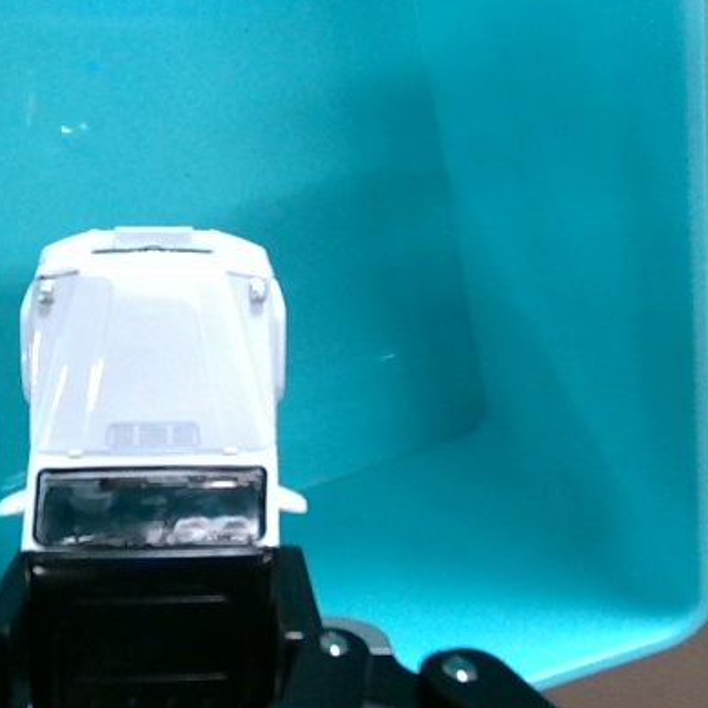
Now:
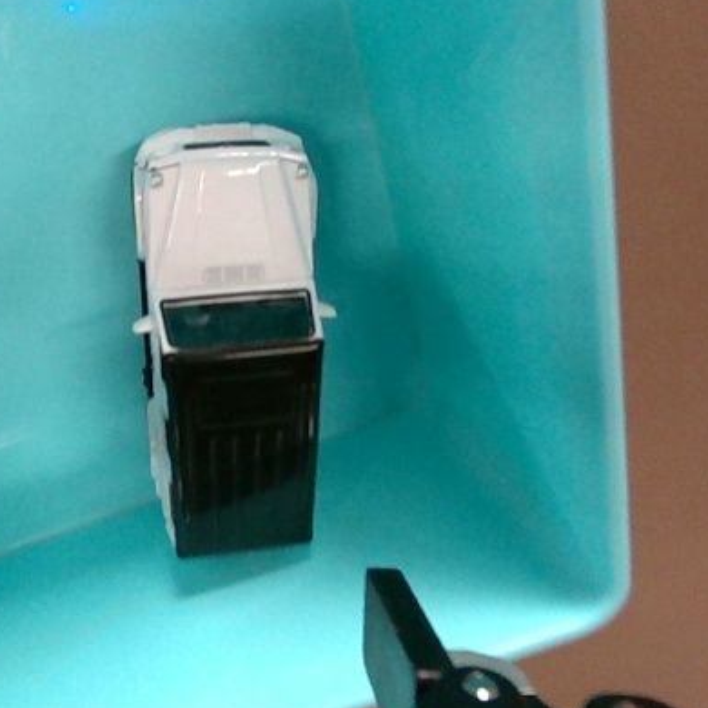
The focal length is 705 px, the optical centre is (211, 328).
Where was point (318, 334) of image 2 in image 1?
moved
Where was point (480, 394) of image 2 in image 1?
[556, 419]
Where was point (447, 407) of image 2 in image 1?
[518, 435]
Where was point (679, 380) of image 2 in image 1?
out of view
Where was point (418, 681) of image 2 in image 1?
on the gripper
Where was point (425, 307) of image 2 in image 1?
[499, 338]
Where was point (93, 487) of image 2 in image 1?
hidden
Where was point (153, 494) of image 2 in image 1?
hidden
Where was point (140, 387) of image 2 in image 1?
hidden
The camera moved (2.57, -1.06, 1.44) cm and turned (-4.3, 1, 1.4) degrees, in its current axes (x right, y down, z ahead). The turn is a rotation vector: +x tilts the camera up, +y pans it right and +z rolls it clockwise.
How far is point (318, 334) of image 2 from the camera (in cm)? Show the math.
Match in image 1: it moved, so can't triangulate
Depth ≈ 18.9 cm
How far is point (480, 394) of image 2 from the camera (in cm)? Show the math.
Match in image 1: (556, 419)
Lens distortion: small
Corrected for the turn = (556, 419) rotated by (4.3, -1, -1.4) degrees = (540, 357)
Parallax in x = 540 − 480 = 60 px
Pixels from centre = 540 − 211 = 329 px
Depth = (focal length × move right − pixels from centre × move ahead) / parallax = (705 × 2.57 − 329 × 1.44) / 60 = (1811.85 − 473.76) / 60 = 1338.09 / 60 = 22.3 cm
